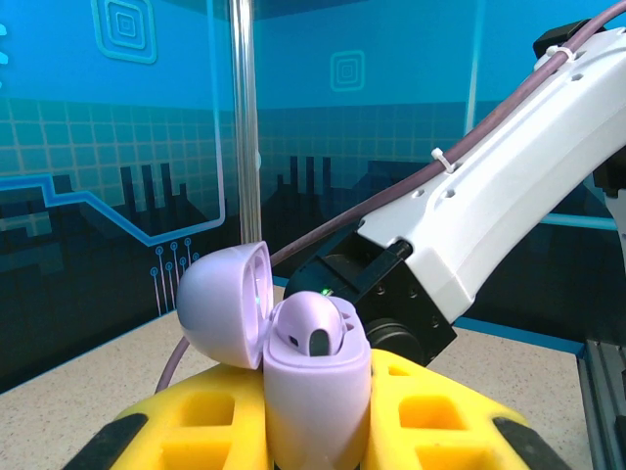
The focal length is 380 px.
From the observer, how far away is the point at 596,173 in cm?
27.7

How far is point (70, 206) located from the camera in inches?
23.91

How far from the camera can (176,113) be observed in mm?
760

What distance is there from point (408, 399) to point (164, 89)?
0.791 meters

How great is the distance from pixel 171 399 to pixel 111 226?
690 millimetres

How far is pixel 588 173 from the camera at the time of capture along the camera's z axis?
0.672 ft

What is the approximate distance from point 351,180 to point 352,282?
2.180ft

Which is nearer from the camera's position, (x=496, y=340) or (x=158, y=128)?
(x=496, y=340)

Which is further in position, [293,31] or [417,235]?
[293,31]

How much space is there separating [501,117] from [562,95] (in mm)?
30

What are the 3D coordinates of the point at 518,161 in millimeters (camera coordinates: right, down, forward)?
(103, -37, 190)

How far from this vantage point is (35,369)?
0.591 metres

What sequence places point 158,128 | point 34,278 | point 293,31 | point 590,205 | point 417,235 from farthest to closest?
1. point 293,31
2. point 158,128
3. point 590,205
4. point 34,278
5. point 417,235

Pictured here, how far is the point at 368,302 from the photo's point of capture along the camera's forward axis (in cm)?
16.7

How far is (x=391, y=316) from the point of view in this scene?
6.80 inches

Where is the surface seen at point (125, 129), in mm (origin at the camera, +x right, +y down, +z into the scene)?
(-334, -186, 674)

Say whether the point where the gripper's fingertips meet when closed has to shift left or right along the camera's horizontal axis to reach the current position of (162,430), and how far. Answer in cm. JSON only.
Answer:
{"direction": "left", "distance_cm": 2.5}

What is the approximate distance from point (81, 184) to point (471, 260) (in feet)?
2.083

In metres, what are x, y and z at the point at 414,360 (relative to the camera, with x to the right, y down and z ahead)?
(0.044, 0.055, 0.165)

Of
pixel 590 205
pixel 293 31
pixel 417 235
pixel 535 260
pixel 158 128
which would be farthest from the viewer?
pixel 293 31

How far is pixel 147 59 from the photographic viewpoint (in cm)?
68.9

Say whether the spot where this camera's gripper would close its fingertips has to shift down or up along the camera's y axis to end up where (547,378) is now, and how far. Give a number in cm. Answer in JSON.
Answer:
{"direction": "down", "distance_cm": 17.7}

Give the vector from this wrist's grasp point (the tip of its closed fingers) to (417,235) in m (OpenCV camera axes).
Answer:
(0.047, -0.034, 0.084)

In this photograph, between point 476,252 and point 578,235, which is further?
point 578,235

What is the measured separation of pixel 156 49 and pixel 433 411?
31.50 inches

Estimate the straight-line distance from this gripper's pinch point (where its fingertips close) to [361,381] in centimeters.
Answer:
2.8

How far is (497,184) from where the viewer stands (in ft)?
0.618
